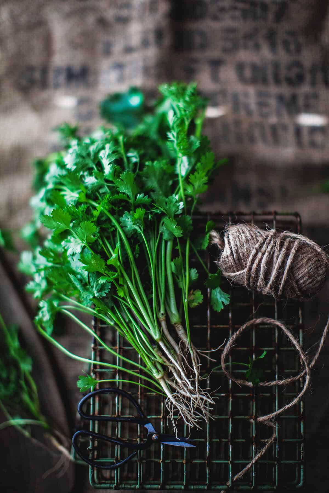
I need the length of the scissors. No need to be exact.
102 mm
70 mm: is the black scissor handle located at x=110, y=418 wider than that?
no
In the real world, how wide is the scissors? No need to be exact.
63 mm
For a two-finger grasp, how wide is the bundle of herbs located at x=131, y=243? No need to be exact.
165 mm
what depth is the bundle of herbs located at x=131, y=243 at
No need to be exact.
420 mm
